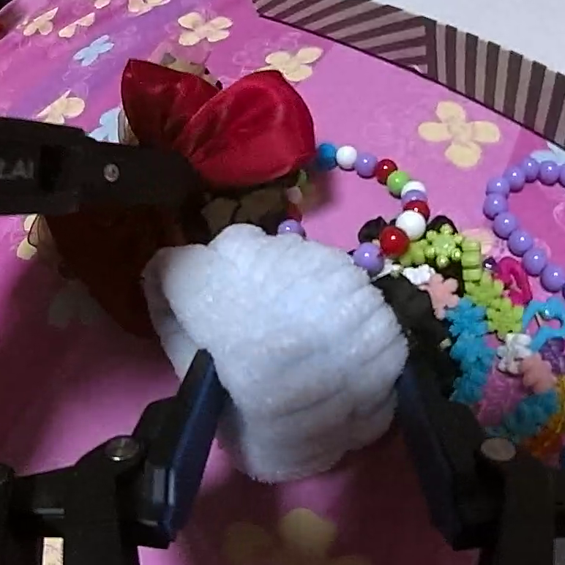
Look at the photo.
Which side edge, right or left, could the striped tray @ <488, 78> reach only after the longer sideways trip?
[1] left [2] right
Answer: 1
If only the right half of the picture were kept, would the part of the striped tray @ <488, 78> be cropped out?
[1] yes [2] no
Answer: 2
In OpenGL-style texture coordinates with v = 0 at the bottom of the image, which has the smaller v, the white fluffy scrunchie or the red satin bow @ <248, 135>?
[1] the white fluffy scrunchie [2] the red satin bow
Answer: 1
